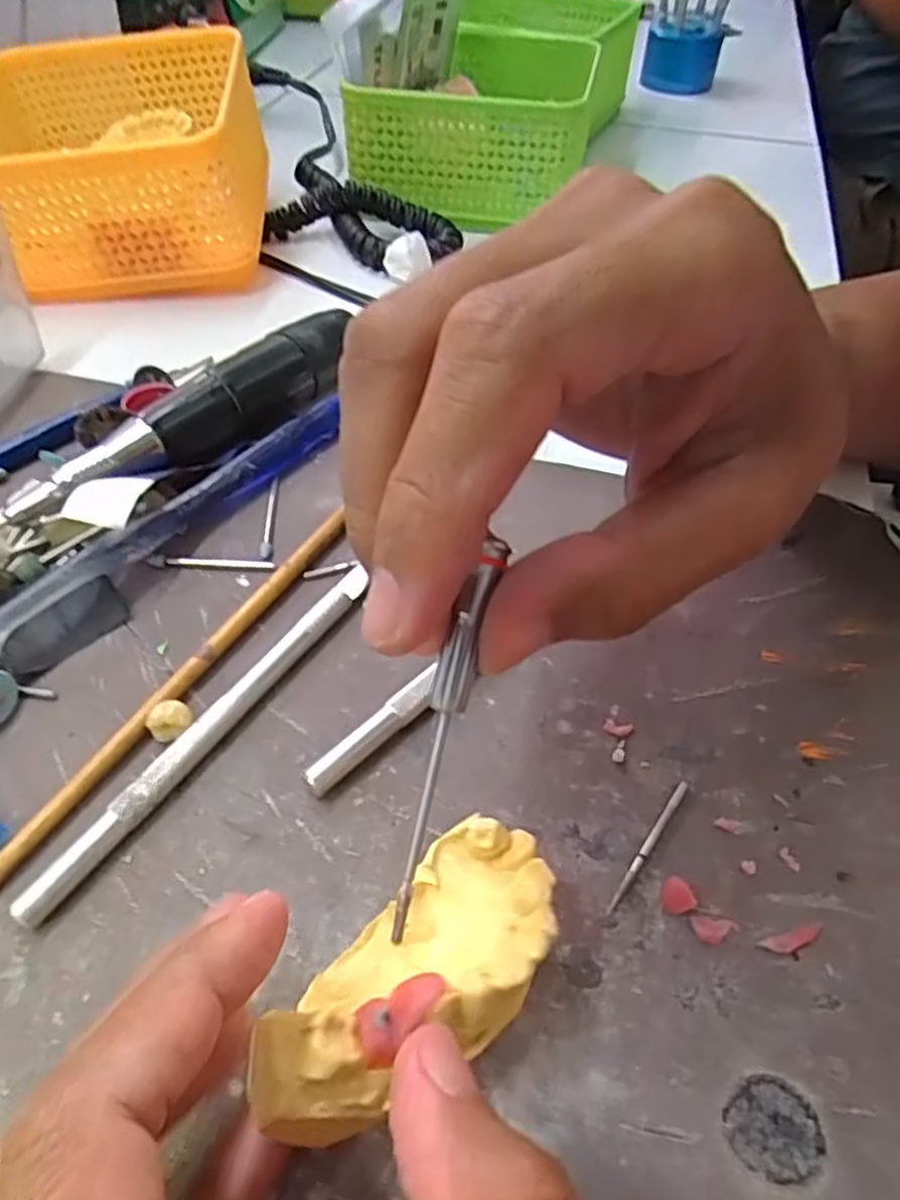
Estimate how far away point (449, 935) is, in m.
0.131
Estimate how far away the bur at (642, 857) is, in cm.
18.0
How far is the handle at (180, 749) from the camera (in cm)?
19.5
